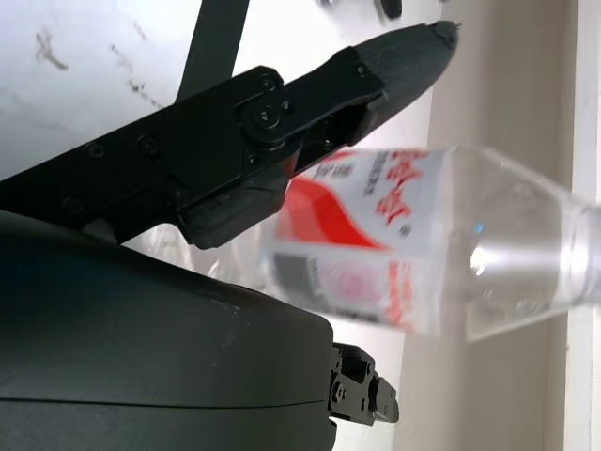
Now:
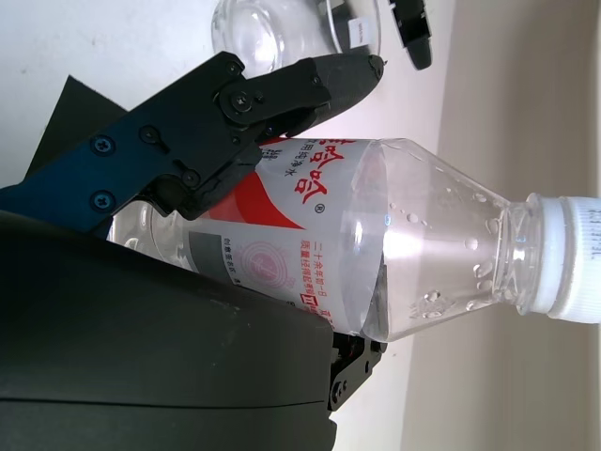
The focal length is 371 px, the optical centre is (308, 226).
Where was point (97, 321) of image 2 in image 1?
on the gripper
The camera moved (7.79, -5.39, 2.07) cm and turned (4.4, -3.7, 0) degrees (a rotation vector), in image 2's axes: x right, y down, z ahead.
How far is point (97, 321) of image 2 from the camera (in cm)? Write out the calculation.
In image 1: it moves with the camera, so can't triangulate
Depth by eye ~ 5.2 cm
